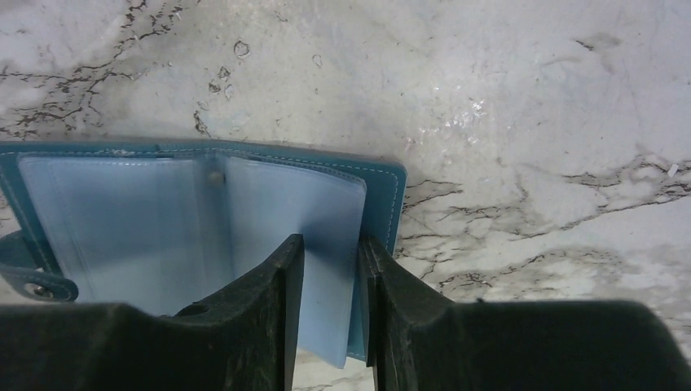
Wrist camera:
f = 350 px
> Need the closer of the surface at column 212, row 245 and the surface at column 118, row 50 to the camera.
the surface at column 118, row 50
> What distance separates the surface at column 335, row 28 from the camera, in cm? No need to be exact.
12 centimetres
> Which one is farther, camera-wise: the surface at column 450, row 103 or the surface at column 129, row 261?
the surface at column 129, row 261
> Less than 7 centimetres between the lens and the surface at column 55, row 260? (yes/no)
no
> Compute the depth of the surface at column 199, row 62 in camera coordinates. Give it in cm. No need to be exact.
13 centimetres
